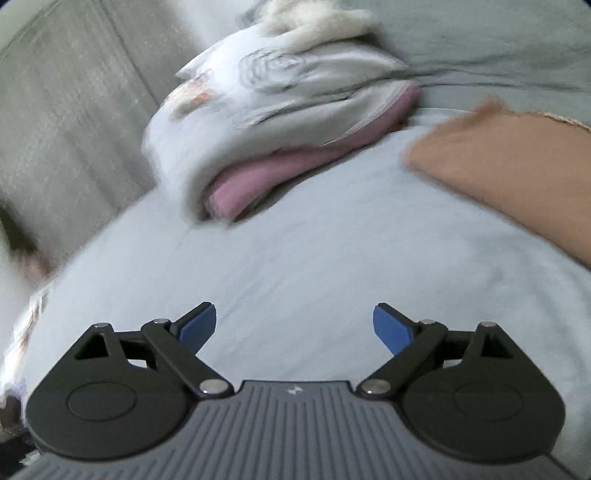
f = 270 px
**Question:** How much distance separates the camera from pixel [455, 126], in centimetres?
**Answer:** approx. 30.7 cm

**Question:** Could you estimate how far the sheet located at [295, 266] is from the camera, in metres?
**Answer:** approx. 0.332 m

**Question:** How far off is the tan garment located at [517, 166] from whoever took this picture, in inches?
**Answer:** approx. 8.5 in

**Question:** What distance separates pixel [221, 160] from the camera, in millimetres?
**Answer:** approx. 460 mm

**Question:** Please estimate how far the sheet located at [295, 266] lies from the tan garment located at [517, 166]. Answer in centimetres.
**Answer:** approx. 28.4 cm

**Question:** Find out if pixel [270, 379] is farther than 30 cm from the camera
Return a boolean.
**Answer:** false

